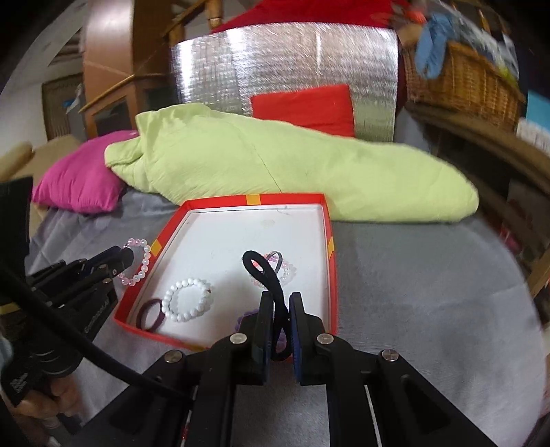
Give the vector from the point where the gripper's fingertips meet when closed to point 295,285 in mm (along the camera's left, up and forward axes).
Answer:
(-18, -15, 117)

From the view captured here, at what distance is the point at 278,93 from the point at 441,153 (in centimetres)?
78.3

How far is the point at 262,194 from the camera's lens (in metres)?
0.362

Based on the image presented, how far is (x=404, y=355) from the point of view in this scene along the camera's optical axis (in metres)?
0.170

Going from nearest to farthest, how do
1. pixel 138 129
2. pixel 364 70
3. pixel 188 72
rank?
pixel 138 129 → pixel 364 70 → pixel 188 72

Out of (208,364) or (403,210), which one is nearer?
(208,364)

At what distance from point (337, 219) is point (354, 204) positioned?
0.131 ft

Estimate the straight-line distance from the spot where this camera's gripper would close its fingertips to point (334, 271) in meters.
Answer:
0.111

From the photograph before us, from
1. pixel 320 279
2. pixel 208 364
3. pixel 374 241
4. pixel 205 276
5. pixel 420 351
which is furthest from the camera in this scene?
pixel 374 241

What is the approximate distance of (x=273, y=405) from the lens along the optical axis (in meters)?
0.149

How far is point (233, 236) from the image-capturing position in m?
0.327

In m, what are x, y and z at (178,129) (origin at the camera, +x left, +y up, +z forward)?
(0.215, 0.244, 0.370)

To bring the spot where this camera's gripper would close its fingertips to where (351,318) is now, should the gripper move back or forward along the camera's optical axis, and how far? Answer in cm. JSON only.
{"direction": "forward", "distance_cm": 8.4}

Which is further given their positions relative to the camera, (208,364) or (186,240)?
(186,240)

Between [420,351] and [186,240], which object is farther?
[186,240]

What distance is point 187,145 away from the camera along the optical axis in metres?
0.345

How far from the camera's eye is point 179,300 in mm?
244

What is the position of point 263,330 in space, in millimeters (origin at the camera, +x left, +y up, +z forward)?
(6, -34, 78)

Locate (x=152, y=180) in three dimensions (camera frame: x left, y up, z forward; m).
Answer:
(0.256, 0.126, 0.360)

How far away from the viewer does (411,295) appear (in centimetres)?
22.7

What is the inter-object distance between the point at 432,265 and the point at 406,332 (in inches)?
5.31

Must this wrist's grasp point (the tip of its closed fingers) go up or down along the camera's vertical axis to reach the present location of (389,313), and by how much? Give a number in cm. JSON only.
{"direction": "down", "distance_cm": 4.6}

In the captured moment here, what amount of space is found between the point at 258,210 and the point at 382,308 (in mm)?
258

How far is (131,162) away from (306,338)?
0.521m

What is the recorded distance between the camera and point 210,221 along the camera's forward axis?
365 millimetres

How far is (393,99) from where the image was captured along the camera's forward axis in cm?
62.9

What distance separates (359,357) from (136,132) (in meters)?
0.803
